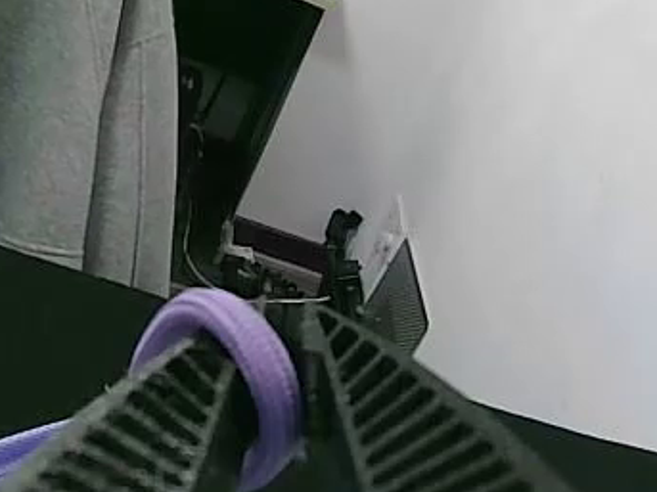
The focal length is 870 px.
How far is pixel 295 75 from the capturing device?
1925 mm

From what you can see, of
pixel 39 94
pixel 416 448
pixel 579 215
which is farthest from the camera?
pixel 579 215

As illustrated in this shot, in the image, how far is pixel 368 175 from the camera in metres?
2.01

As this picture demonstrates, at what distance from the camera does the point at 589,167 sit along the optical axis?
1.11 metres

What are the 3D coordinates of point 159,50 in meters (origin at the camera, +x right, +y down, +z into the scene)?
(-0.156, -0.181, 0.790)

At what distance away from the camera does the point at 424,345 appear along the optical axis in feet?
4.71

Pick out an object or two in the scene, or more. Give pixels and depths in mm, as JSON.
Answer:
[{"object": "purple strap", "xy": [226, 328], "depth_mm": 121}]

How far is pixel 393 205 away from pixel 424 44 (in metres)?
0.36

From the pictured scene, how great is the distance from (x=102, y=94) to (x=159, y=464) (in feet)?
2.32

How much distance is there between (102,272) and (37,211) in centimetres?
9.6

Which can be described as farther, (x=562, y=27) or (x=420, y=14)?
(x=420, y=14)

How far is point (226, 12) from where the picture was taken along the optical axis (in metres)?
1.90

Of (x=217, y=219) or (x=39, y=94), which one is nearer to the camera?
(x=39, y=94)

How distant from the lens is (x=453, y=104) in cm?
169.0

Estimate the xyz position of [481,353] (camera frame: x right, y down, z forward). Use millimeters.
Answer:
(217, 151, 1237)

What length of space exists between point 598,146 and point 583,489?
557 millimetres

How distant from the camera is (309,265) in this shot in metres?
2.08

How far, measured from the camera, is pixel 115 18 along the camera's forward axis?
2.440 ft
